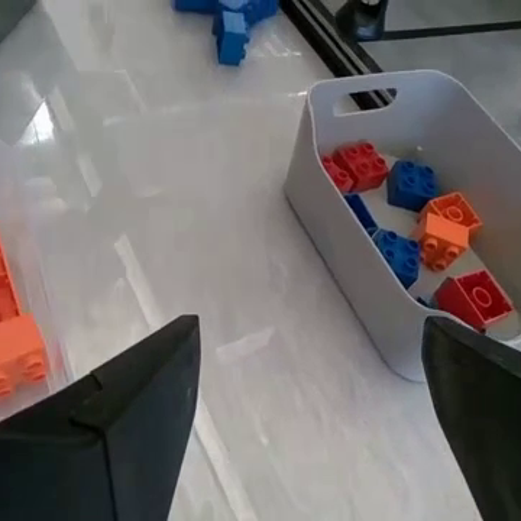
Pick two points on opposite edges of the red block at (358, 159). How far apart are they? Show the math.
Real size ≈ 3.9 cm
Endpoints: (349, 144), (376, 187)
Size in pixels = √((376 − 349)² + (187 − 144)²) = 51 px
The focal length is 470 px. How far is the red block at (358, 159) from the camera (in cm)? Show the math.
Distance = focal length × real size / size in pixels = 470 × 3.9 / 51 = 35.9 cm
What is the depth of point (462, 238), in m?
0.328
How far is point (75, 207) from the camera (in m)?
0.302
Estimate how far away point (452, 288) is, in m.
0.281
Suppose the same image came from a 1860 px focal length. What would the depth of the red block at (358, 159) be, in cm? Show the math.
Distance = focal length × real size / size in pixels = 1860 × 3.9 / 51 = 142.2 cm
